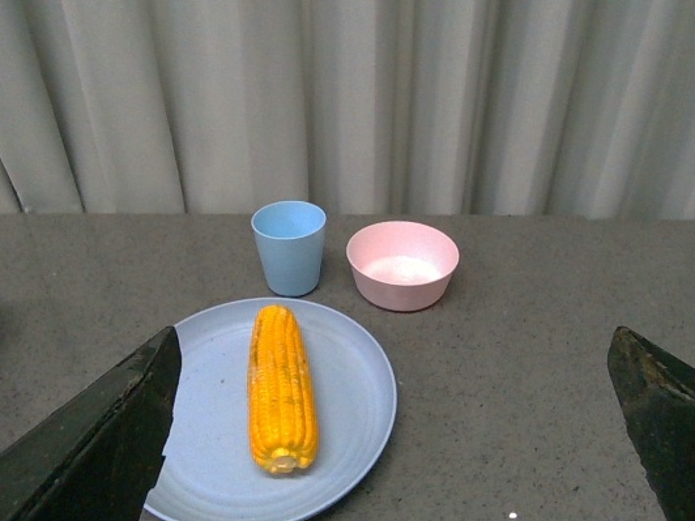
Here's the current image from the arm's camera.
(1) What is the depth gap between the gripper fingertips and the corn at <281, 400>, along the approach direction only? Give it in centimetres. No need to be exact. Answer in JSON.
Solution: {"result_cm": 19}
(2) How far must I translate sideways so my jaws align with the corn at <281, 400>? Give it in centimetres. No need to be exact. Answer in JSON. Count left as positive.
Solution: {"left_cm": 5}
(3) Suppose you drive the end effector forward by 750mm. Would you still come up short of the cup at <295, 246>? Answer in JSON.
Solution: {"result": false}
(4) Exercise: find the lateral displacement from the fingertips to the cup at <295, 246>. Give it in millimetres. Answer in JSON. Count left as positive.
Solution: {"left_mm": 55}
